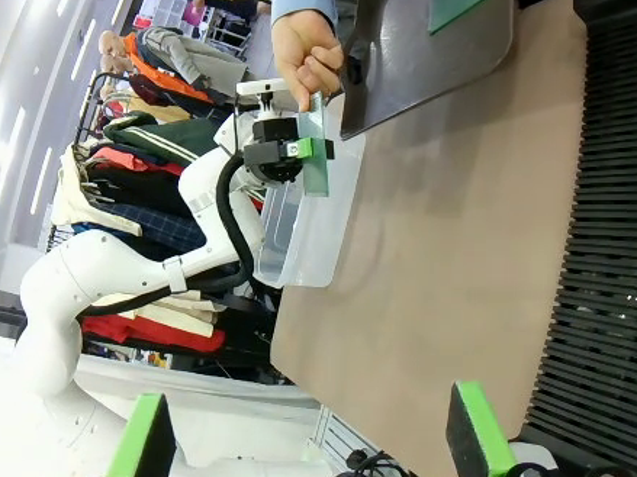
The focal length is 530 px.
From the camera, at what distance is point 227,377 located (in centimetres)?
252.3

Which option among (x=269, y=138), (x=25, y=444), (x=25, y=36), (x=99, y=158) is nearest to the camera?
(x=269, y=138)

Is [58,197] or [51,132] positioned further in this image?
[51,132]

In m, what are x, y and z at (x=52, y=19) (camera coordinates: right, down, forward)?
(-3.062, -2.571, 5.173)

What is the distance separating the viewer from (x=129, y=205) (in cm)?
192.7

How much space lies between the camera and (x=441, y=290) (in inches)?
25.09

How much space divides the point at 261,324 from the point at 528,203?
1956 mm

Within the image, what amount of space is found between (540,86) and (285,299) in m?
0.733

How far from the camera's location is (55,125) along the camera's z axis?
6780 millimetres

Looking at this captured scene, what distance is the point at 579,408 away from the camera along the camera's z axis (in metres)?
0.383

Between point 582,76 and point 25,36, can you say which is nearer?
point 582,76

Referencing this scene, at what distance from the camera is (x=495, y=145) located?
602 millimetres

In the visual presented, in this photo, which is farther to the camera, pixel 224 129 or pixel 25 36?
pixel 25 36

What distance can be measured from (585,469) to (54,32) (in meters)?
6.630

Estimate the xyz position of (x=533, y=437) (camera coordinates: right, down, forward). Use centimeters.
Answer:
(19.3, 17.6, 41.7)

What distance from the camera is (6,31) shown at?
370.8 cm

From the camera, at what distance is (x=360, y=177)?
916 mm

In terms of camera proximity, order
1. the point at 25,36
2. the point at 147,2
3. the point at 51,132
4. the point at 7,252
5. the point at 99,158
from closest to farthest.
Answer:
the point at 99,158, the point at 25,36, the point at 7,252, the point at 51,132, the point at 147,2

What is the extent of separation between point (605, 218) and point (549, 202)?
0.097m

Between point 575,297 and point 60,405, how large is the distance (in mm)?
730

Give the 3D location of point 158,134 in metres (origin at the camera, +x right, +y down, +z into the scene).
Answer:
(-0.608, -0.402, 1.914)

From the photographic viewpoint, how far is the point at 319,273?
902mm

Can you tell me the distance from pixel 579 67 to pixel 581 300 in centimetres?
25.1
